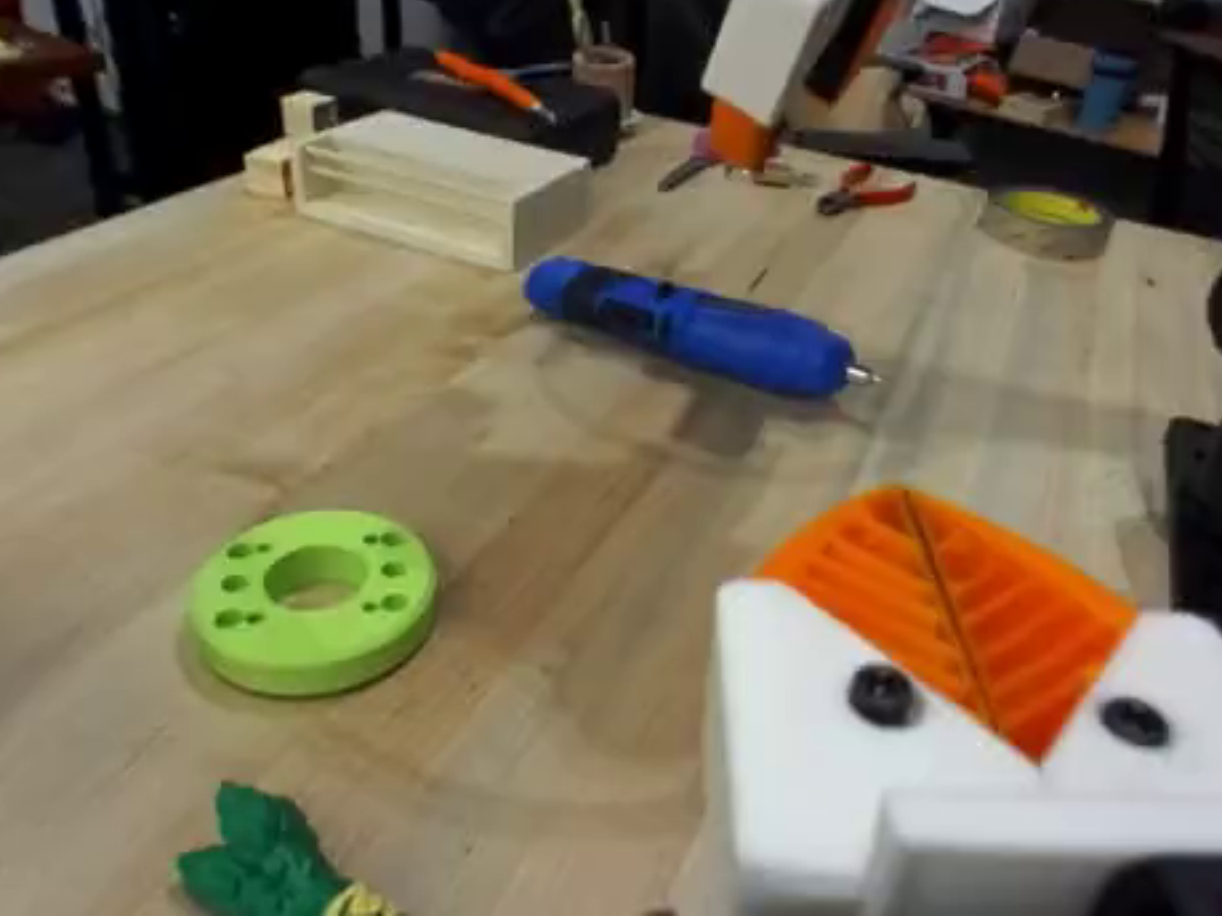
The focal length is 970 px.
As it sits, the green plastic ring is 2.1 cm tall.
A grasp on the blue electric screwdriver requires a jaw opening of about 4.3 cm.
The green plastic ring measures 8.6 cm across.
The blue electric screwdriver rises 4.1 cm from the work surface.
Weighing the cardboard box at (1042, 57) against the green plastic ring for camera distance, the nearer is the green plastic ring.
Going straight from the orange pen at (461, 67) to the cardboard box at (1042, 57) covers 134.2 cm.
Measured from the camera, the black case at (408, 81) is 82.2 cm away.
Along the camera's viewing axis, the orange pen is 83.2 cm out.
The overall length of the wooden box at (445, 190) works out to 21.1 cm.
